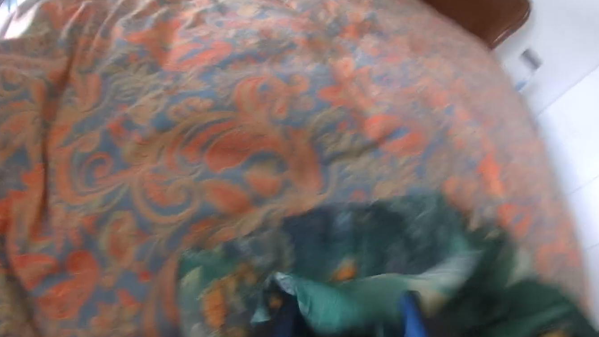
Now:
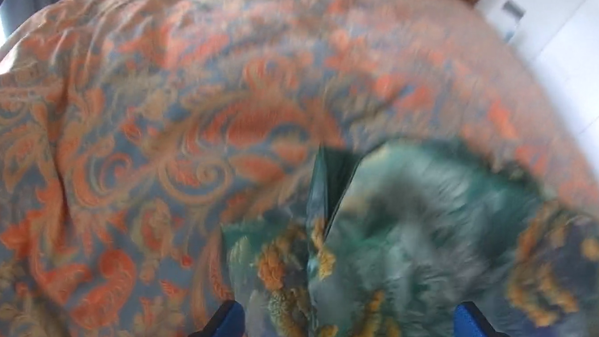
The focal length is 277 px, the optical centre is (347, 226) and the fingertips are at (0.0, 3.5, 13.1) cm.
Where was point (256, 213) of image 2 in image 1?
[216, 243]
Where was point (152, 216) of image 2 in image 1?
[120, 226]
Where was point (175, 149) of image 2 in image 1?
[153, 160]
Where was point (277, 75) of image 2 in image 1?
[268, 99]
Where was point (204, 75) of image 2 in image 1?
[196, 86]
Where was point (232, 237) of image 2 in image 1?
[188, 264]
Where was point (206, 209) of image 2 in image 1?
[170, 231]
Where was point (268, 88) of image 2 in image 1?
[255, 112]
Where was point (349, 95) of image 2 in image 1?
[336, 130]
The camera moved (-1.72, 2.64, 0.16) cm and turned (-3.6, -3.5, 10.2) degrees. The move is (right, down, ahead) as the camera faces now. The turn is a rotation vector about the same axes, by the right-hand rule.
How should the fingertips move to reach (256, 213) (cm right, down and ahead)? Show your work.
Match in image 1: (216, 243)
Lens distortion: too large to triangulate
Depth ≈ 20.3 cm
Right of the camera ≈ -6.9 cm
Down from the camera ≈ -1.0 cm
From the fingertips = (right, down, depth) - fingertips = (-6.9, -1.0, 20.3) - (0.0, 3.5, 13.1) = (-6.9, -4.5, 7.2) cm
Between the fingers? no
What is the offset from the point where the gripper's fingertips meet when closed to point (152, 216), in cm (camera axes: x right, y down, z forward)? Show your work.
Match in image 1: (120, 226)
Lens distortion: too large to triangulate
Depth ≈ 16.4 cm
Right of the camera ≈ -14.1 cm
Down from the camera ≈ -0.7 cm
From the fingertips = (right, down, depth) - fingertips = (-14.1, -0.7, 16.4) - (0.0, 3.5, 13.1) = (-14.1, -4.2, 3.3) cm
Between the fingers? no
